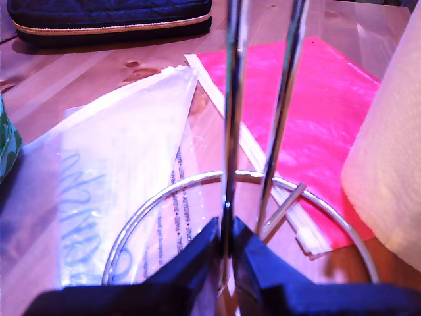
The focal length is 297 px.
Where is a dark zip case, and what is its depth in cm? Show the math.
Pixel: (112, 15)
Opposite edges: (13, 24), (211, 24)
Span in pixels = 211 − 13 = 198 px
Real span ≈ 23.0 cm
Depth = focal length × real span / span in pixels = 297 × 23.0 / 198 = 34.5 cm
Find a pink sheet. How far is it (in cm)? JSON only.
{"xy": [329, 106], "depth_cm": 26.5}
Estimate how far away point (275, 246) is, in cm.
16.5
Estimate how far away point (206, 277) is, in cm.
9.3
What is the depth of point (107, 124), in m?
0.242
